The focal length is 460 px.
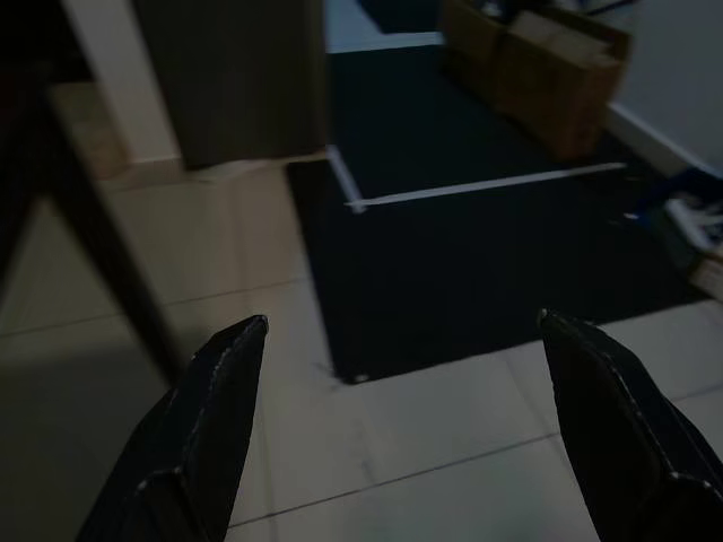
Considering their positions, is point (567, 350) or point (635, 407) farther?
point (567, 350)

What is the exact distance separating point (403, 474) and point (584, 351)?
0.829 m

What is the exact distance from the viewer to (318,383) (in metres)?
0.963

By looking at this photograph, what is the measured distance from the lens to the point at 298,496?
32.34 inches

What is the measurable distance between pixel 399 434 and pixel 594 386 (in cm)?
86.0

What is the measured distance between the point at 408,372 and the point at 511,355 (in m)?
0.231

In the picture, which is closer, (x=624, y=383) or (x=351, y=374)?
(x=624, y=383)

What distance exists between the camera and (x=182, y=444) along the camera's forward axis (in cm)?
6.8

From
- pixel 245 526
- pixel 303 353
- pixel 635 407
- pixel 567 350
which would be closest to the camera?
pixel 635 407

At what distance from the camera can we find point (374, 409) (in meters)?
0.925

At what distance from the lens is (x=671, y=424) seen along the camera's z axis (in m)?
0.070

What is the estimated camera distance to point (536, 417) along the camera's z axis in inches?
35.86

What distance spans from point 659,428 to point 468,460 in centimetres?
87.0

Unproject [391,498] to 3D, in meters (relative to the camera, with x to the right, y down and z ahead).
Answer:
(0.047, 0.408, 0.818)

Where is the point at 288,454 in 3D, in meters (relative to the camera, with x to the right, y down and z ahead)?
(-0.143, 0.349, 0.868)

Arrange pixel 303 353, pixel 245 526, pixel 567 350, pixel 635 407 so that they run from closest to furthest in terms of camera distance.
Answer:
pixel 635 407
pixel 567 350
pixel 245 526
pixel 303 353

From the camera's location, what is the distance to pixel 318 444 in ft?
2.886

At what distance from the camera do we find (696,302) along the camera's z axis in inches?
44.09

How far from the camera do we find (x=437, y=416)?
2.998 feet

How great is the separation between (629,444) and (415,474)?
0.848m

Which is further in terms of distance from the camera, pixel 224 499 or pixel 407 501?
pixel 407 501

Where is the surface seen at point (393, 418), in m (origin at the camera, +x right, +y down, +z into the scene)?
(0.057, 0.295, 0.912)

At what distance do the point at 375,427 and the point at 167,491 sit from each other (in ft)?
2.879
